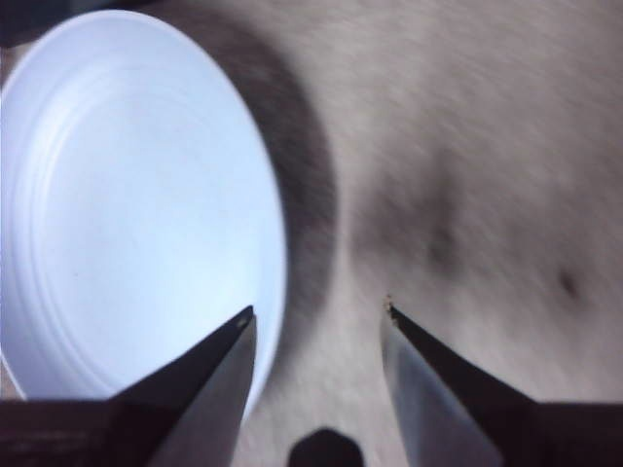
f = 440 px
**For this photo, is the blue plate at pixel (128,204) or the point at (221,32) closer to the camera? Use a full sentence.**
Looking at the blue plate at pixel (128,204) and the point at (221,32), what sits nearer the lens is the point at (221,32).

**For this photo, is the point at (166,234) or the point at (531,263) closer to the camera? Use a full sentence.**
Looking at the point at (166,234) and the point at (531,263), what sits nearer the lens is the point at (531,263).

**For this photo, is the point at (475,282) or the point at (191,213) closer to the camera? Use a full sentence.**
Looking at the point at (475,282) and the point at (191,213), what sits nearer the lens is the point at (475,282).

